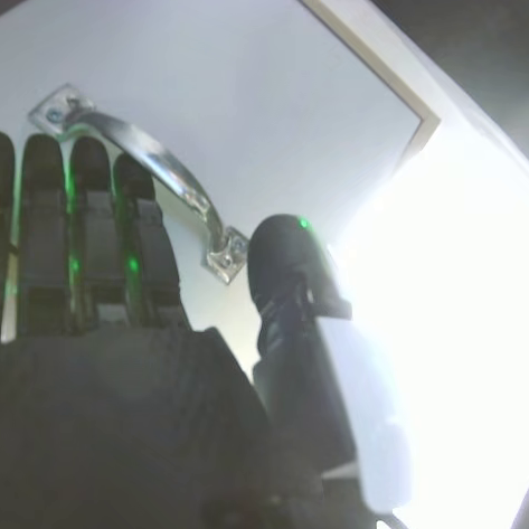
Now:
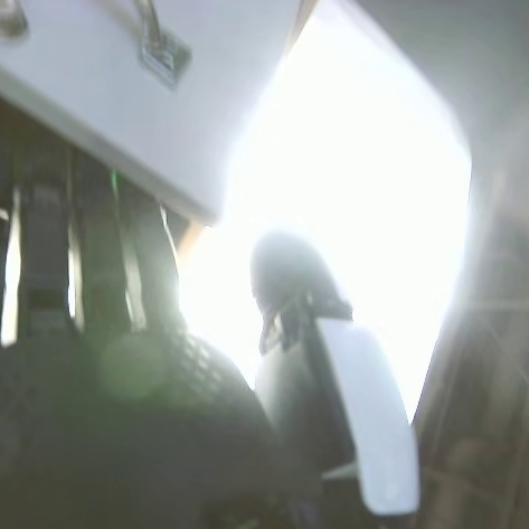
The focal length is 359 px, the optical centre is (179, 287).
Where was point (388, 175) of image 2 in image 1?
[495, 287]
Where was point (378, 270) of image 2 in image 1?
[470, 393]
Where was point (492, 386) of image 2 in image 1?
out of view
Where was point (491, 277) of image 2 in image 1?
out of view
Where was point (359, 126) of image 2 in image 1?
[466, 232]
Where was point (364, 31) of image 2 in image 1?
[483, 129]
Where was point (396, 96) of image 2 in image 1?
[514, 201]
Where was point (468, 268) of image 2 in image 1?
out of view
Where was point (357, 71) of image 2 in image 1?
[470, 171]
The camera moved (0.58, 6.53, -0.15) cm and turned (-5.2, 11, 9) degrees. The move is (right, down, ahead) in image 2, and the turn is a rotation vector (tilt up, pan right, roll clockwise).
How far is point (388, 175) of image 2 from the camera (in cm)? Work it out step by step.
In image 1: (495, 287)
Lens distortion: too large to triangulate
Depth by eye ~ 52.3 cm
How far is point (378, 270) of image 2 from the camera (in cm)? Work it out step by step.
In image 1: (470, 393)
Lens distortion: too large to triangulate
Depth by eye ~ 51.7 cm
